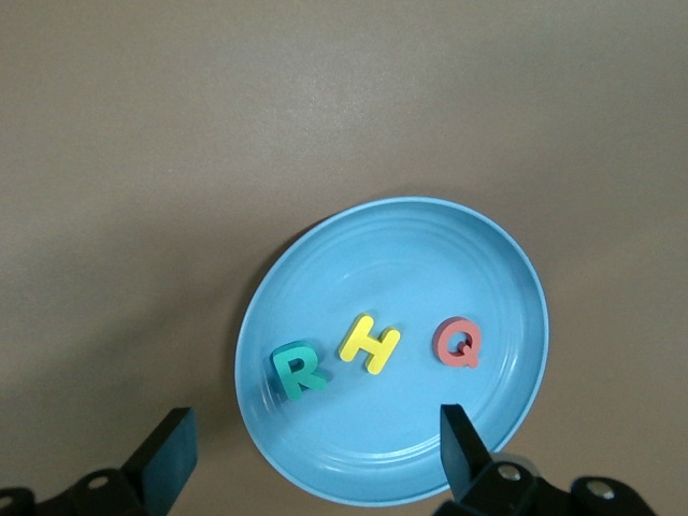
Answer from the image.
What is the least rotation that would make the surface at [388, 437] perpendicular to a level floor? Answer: Roughly 87°
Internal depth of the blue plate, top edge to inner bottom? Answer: Roughly 2 cm
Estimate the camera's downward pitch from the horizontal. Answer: Roughly 74°
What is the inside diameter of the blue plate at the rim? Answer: Roughly 19 cm
